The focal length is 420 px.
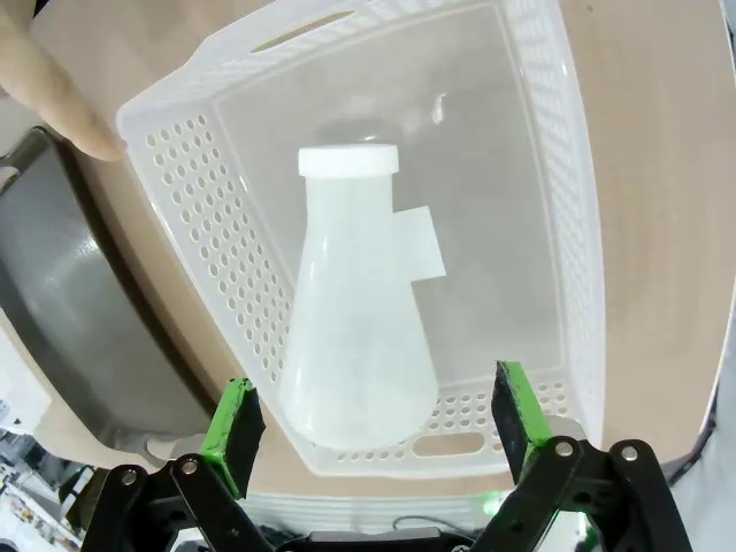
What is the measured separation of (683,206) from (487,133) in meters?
0.142

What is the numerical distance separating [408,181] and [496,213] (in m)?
0.057

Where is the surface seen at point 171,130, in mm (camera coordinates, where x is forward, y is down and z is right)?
(212, -90, -114)

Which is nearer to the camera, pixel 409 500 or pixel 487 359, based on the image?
pixel 487 359

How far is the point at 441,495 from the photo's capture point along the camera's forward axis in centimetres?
42.7

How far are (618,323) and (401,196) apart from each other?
0.184 meters

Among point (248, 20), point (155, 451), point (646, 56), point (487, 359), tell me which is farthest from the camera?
point (155, 451)

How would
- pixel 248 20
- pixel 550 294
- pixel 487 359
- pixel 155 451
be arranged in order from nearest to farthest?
pixel 248 20
pixel 550 294
pixel 487 359
pixel 155 451

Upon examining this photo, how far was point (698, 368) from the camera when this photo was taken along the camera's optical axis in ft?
0.899

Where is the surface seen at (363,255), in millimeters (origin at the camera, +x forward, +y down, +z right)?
(214, -16, -2)

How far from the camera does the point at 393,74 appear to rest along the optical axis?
0.214 metres

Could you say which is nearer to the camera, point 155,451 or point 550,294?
point 550,294

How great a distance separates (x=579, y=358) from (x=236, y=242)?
234 millimetres

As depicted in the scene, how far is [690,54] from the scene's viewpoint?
0.534 ft

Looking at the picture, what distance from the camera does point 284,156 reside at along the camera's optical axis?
0.253 metres

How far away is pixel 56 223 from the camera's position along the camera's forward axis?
321 millimetres

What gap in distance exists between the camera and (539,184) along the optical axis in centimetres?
23.0

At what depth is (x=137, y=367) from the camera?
40.6 centimetres

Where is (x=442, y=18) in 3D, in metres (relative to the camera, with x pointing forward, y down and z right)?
(0.191, -0.144, 0.040)

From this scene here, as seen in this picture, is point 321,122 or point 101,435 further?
point 101,435

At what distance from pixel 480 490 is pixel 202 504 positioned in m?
0.412

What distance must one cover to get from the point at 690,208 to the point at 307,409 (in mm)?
273

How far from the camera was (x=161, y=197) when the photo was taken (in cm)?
20.6
